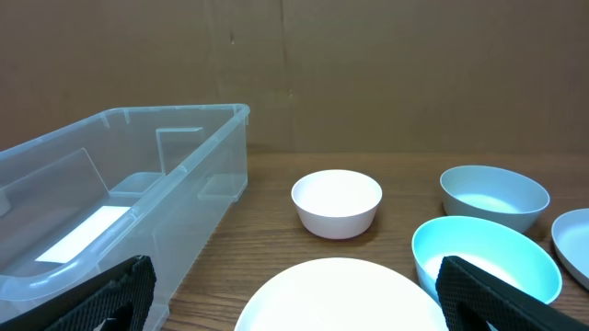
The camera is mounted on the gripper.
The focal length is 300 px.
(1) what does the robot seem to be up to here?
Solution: it looks like it's sorting or tidying dishes, maybe putting them into the plastic bin.
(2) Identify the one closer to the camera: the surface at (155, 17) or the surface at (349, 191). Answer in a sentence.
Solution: The surface at (349, 191) is closer to the camera.
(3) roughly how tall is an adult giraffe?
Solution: an adult giraffe is usually about 4.5 to 5.5 metres tall.
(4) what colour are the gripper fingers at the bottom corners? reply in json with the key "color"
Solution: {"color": "black"}
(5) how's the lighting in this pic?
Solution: fairly even, with some bright spots
